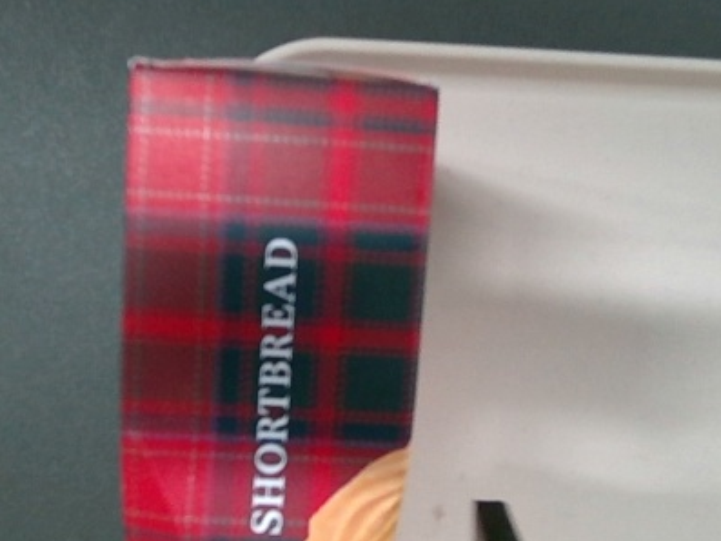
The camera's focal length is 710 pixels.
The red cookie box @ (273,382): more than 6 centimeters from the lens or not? Yep.
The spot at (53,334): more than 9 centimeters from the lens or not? Yep.
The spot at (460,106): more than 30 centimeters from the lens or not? Nope.
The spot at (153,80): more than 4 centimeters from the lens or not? Yep.
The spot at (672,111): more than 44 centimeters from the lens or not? Nope.
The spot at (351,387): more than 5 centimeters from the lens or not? Yep.
